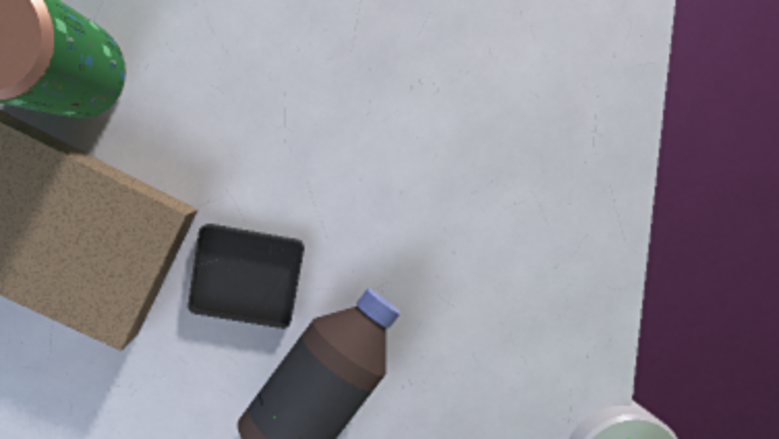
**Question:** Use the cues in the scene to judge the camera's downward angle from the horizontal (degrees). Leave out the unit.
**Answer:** 81

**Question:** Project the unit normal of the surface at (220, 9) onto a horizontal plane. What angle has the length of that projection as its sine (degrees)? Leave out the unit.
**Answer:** 0

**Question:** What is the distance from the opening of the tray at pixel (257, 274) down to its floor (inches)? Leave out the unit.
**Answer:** 0.4

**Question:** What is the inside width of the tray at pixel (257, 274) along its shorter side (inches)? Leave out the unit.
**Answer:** 2.5

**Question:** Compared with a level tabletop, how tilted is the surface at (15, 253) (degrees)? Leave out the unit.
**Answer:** 0

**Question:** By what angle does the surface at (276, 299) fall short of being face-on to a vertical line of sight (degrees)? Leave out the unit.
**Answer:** 0

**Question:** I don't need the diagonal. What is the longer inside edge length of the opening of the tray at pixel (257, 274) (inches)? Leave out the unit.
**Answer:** 2.9

